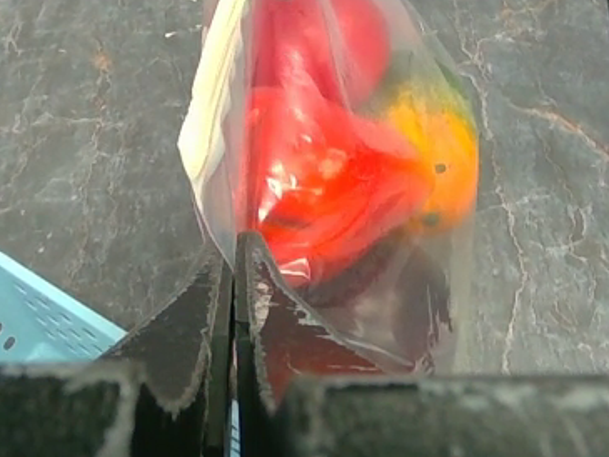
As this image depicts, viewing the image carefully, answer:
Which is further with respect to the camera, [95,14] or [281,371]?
[95,14]

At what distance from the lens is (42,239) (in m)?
0.39

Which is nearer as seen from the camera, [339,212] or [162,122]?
[339,212]

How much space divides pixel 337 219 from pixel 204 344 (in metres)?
0.10

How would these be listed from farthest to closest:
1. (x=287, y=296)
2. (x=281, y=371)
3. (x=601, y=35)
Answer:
(x=601, y=35) → (x=287, y=296) → (x=281, y=371)

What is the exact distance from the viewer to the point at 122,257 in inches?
15.04

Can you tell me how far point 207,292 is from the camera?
106mm

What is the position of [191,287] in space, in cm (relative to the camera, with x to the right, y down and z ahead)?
(-1.9, 1.0, 11.0)

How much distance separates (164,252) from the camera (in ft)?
1.26

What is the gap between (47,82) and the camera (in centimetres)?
46.7

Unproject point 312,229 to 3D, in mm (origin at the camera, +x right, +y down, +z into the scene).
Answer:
(2, 0, 181)

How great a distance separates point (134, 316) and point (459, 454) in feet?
0.23

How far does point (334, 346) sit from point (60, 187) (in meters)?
0.37

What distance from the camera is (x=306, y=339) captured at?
0.09m

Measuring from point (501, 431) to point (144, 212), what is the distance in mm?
381

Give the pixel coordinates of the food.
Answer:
(327, 170)

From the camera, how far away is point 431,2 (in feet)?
1.64

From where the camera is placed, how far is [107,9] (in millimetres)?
514
